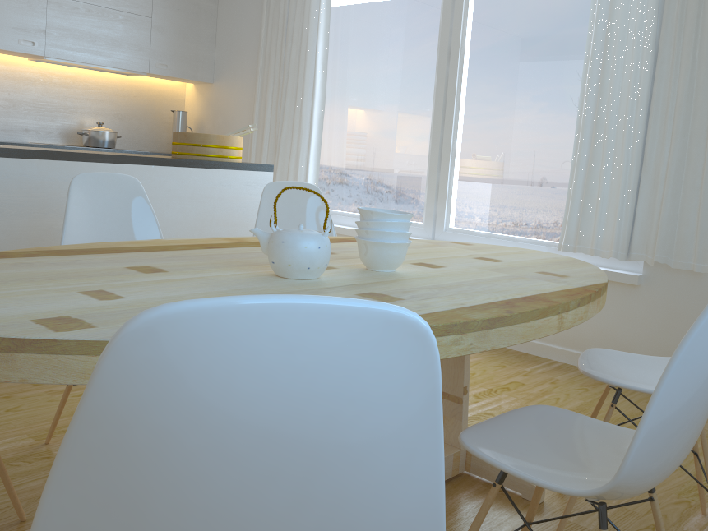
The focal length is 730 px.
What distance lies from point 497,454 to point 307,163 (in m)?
3.91

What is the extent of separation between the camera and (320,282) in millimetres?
1665

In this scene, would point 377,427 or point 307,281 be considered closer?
point 377,427

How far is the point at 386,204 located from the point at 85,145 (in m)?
2.37

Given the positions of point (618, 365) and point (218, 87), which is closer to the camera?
point (618, 365)

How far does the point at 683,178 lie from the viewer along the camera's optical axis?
343 centimetres

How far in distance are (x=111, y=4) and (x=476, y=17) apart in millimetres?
2685

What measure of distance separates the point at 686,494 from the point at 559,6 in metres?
2.69

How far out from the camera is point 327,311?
0.58 metres

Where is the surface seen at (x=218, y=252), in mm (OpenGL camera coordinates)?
(-374, 36, -2014)

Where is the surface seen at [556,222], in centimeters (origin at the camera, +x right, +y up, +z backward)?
(114, 24, -407)

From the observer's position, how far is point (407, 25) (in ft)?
15.4

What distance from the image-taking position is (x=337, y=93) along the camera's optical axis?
5150mm

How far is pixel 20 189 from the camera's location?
9.84 ft

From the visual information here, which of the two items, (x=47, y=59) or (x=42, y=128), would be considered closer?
(x=47, y=59)

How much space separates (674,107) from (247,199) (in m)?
2.20

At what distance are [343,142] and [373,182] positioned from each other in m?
0.41

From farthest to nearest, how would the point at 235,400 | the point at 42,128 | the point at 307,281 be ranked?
the point at 42,128 → the point at 307,281 → the point at 235,400

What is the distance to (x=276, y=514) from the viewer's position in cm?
63

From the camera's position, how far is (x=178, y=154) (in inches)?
151

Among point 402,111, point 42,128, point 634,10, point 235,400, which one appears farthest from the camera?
point 42,128

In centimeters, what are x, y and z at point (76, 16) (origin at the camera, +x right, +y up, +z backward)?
(-194, 175, -505)

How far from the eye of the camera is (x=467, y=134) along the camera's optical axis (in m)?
4.43
